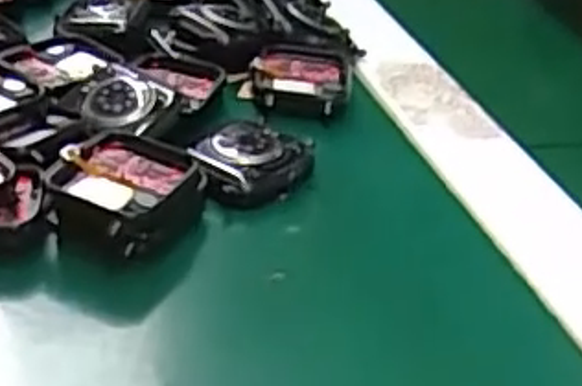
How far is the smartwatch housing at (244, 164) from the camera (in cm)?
35.3
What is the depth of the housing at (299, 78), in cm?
41.8
